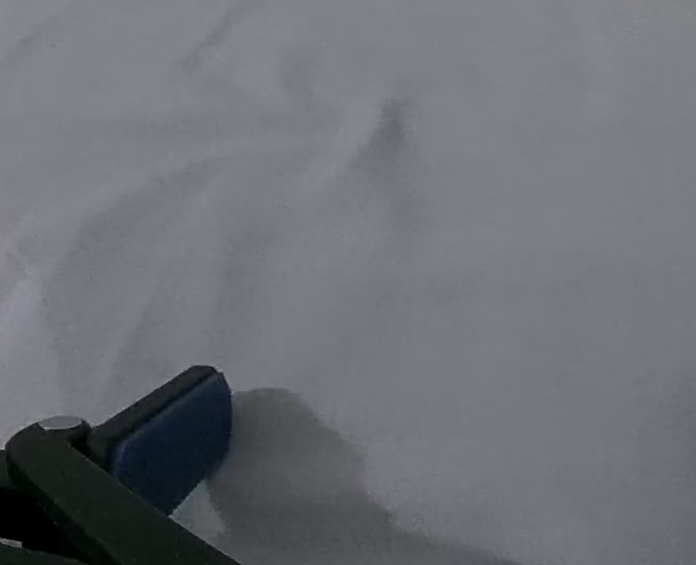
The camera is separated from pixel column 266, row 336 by 17.7 cm.
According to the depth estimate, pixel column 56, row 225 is 21.6 cm from the camera.
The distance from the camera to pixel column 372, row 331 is 17.4 cm.
